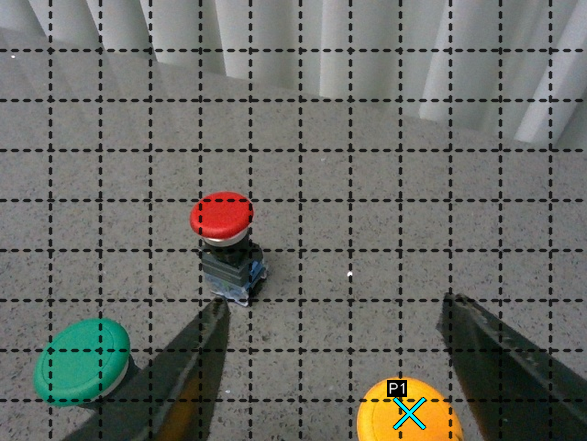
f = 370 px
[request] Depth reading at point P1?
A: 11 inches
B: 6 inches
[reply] B: 6 inches
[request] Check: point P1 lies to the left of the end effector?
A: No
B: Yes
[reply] A: No
